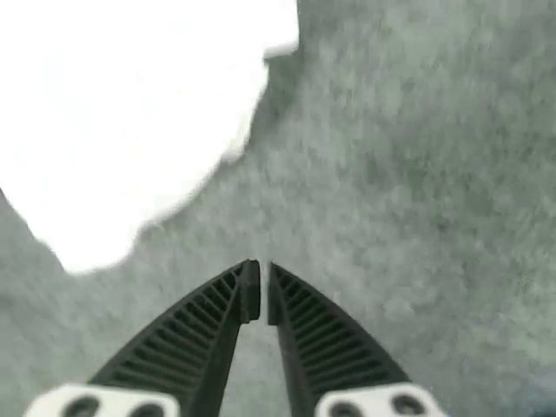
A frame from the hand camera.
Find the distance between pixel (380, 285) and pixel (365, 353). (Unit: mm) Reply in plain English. From pixel (380, 285) to pixel (365, 353) it is 141mm.
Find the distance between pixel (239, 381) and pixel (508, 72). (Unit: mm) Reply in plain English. From pixel (239, 381) to pixel (508, 72) it is 224mm.
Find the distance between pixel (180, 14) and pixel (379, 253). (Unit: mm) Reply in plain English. From pixel (180, 14) to pixel (379, 253) it is 156mm.
